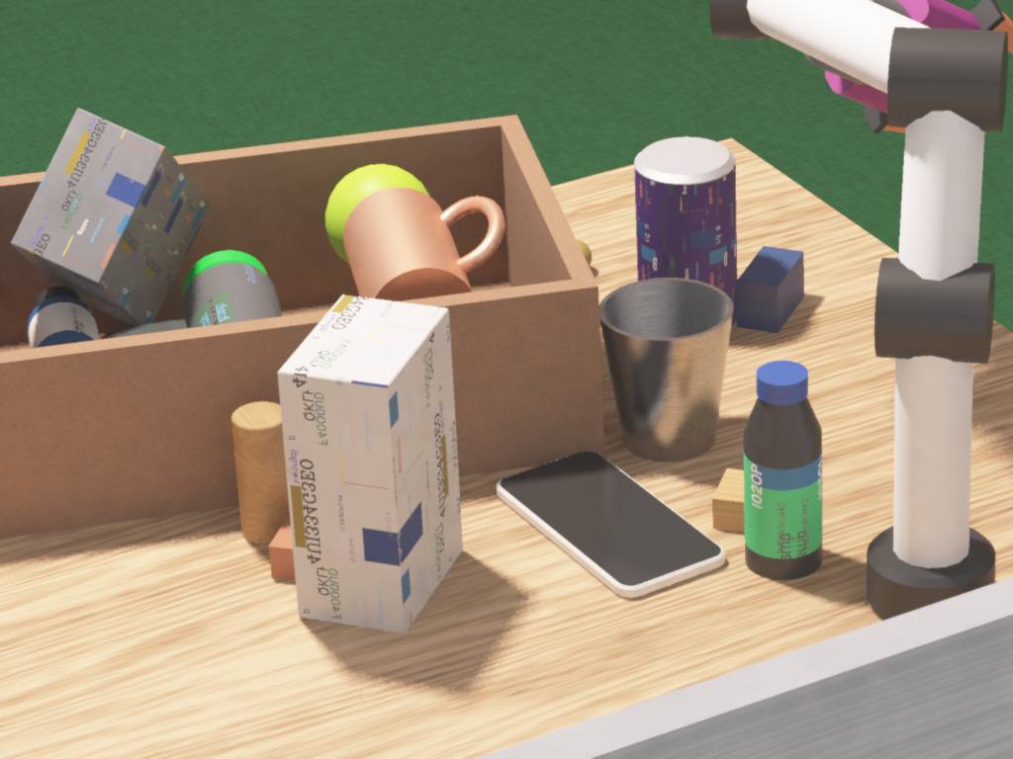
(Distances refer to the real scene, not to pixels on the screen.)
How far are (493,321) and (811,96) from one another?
2.05 metres

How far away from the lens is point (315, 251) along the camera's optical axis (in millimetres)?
2379

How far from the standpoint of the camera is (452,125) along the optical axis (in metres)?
2.37

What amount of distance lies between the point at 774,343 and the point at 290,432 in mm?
448

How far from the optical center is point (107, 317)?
2373 mm

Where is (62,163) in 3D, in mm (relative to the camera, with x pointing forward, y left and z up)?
(2178, 273, 133)

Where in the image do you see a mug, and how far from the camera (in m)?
(414, 244), 2.177 m

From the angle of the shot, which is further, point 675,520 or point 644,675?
point 675,520

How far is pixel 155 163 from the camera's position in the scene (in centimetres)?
217.3

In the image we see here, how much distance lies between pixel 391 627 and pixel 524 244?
37.7cm

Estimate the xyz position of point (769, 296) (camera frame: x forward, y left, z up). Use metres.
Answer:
(2.330, -0.173, 0.054)

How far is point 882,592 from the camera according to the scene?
201.9 centimetres

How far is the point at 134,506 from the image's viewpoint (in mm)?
2161

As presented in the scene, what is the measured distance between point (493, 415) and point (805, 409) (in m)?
0.23

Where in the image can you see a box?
(371, 463)

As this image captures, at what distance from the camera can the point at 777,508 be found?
2.05 meters

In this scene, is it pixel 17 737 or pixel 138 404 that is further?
pixel 138 404

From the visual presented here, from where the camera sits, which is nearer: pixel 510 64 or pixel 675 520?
pixel 675 520

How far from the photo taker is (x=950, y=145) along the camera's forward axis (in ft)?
6.32
